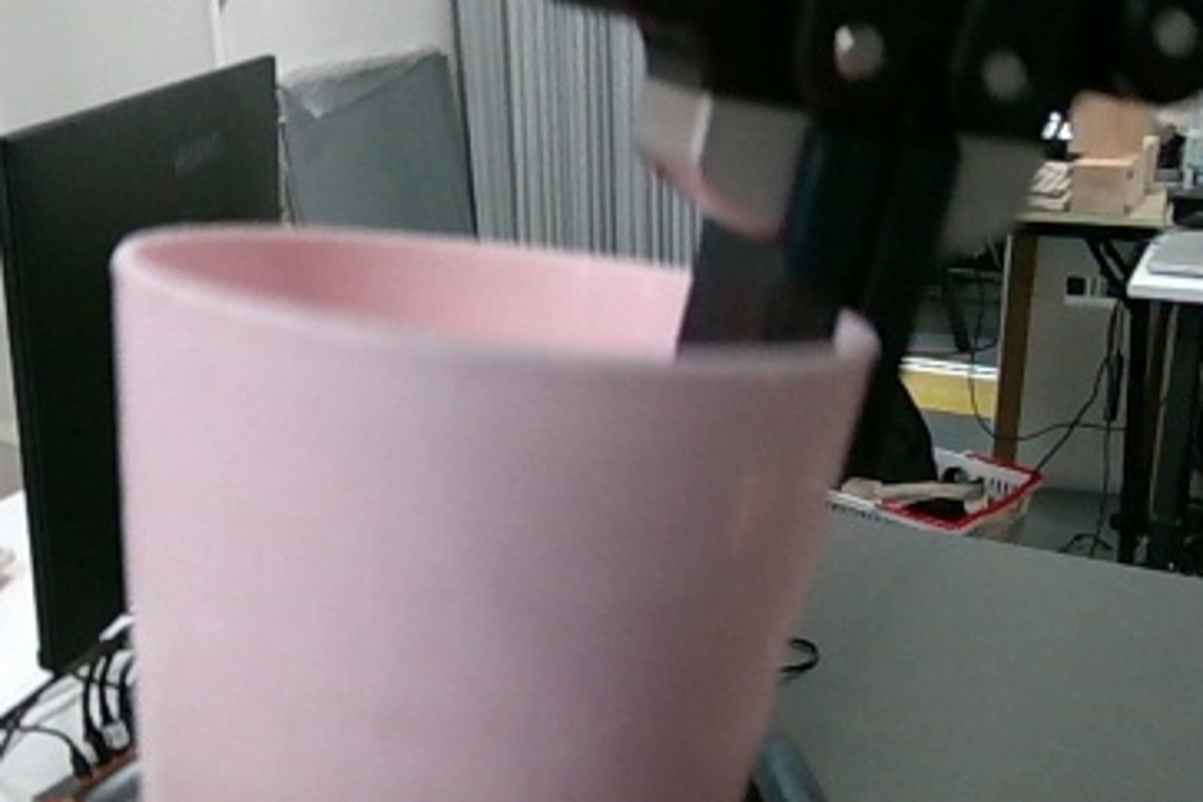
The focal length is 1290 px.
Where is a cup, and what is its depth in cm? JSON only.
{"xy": [452, 621], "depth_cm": 10.7}
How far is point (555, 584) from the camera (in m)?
0.11
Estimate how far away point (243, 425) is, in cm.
10.8
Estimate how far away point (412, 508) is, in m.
0.10
